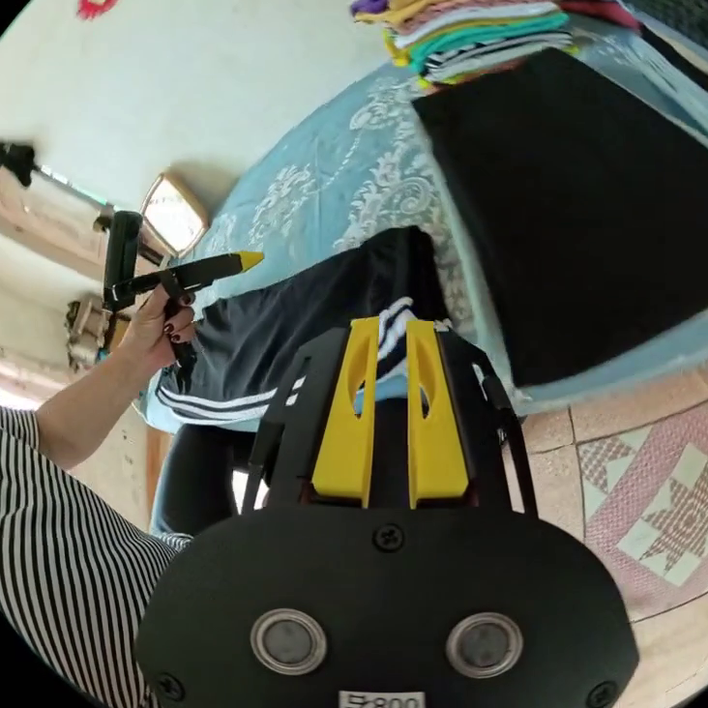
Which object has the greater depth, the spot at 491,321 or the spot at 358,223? the spot at 358,223
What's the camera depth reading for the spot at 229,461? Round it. approximately 34 inches
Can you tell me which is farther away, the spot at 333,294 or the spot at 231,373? the spot at 231,373
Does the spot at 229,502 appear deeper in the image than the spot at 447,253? yep
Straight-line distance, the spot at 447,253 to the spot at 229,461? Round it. approximately 36 inches
